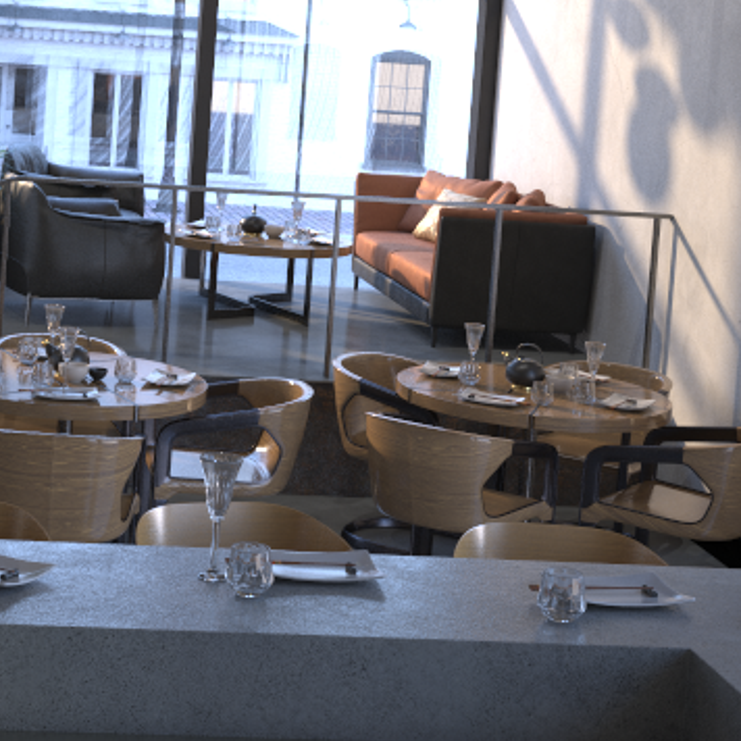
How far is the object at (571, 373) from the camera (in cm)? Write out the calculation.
Opposite edges: (546, 382), (613, 377)
Real size ≈ 28.3 cm
Apparent size = √((613 − 546)² + (382 − 377)²) = 67 px
Focal length ≈ 1850 px
Depth = focal length × real size / apparent size = 1850 × 28.3 / 67 = 781.4 cm
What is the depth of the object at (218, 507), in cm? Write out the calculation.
Opposite edges: (220, 452), (218, 581)
Real size ≈ 24.0 cm
Apparent size = √((220 − 218)² + (581 − 452)²) = 129 px
Depth = focal length × real size / apparent size = 1850 × 24.0 / 129 = 344.2 cm
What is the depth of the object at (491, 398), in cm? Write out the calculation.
Opposite edges: (457, 393), (526, 403)
Real size ≈ 26.9 cm
Apparent size = √((526 − 457)² + (403 − 393)²) = 70 px
Depth = focal length × real size / apparent size = 1850 × 26.9 / 70 = 710.9 cm
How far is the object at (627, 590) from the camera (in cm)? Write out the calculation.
Opposite edges: (584, 600), (690, 595)
Real size ≈ 20.0 cm
Apparent size = √((690 − 584)² + (600 − 595)²) = 106 px
Depth = focal length × real size / apparent size = 1850 × 20.0 / 106 = 349.1 cm
